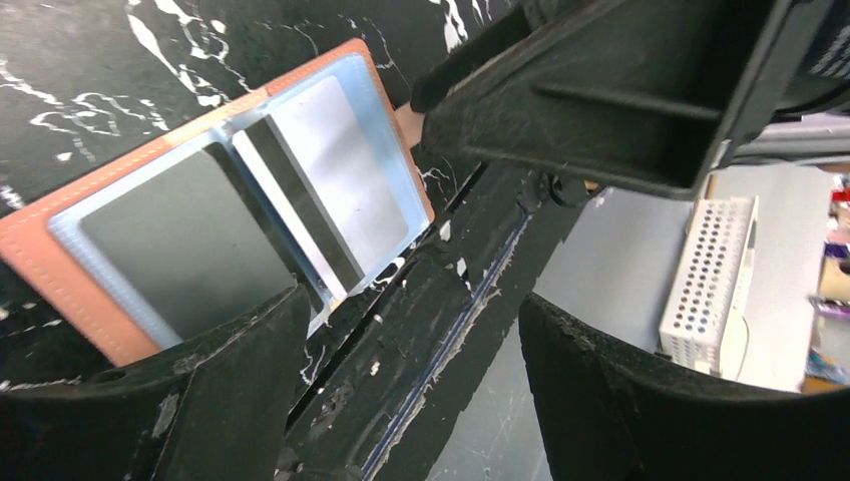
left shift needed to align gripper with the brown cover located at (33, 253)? yes
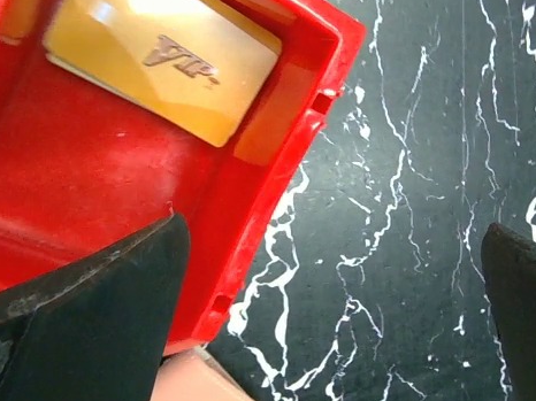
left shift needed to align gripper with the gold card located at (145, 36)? yes
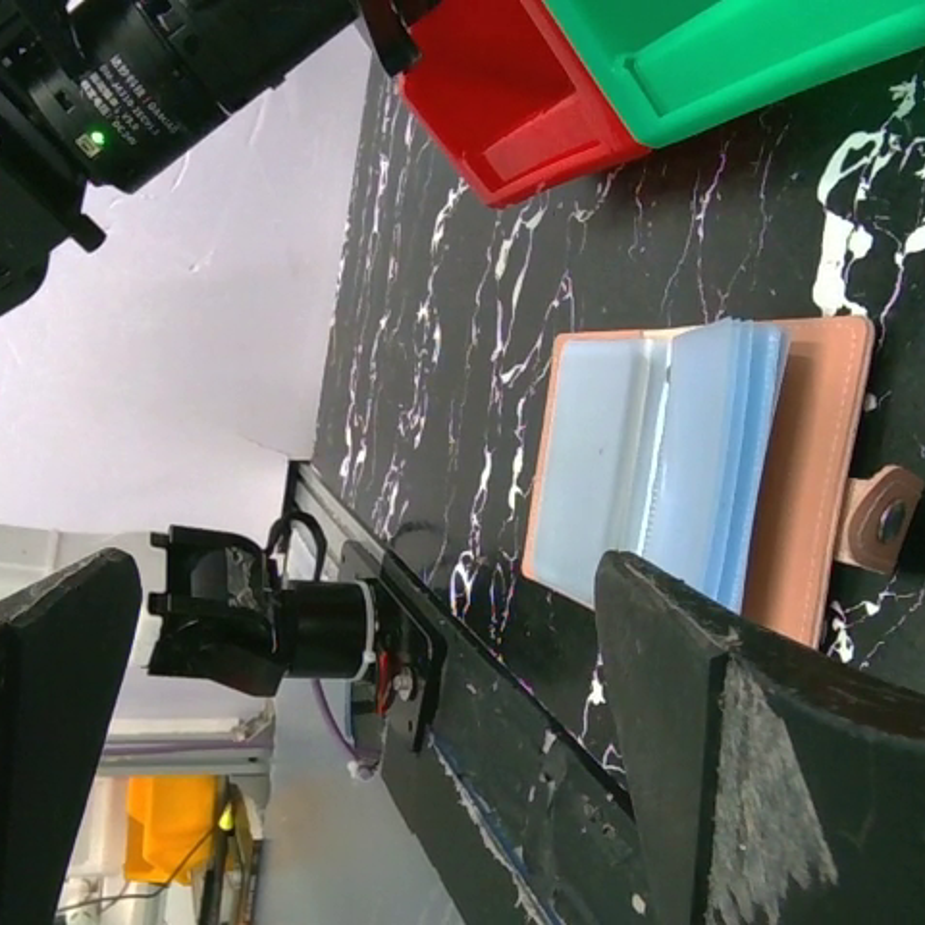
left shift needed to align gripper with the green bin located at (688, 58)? no
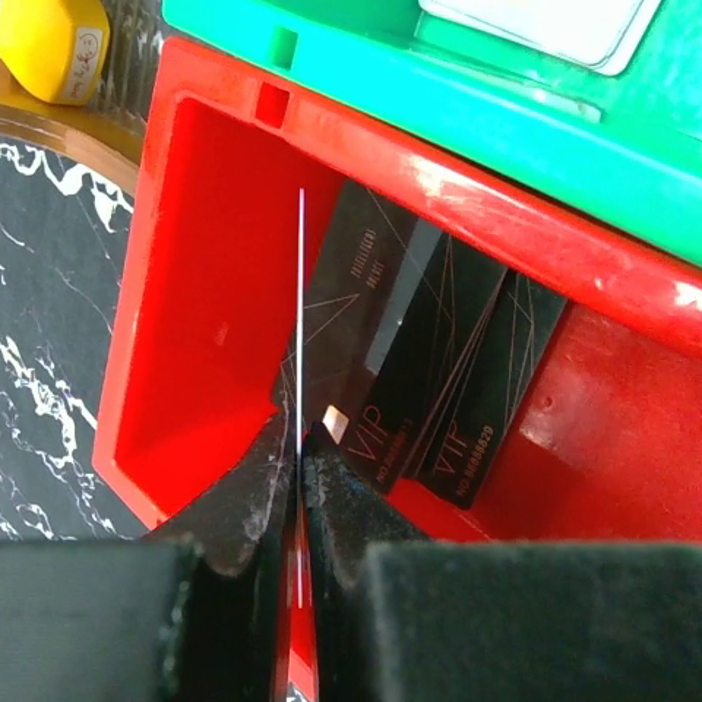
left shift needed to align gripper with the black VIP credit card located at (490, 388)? no
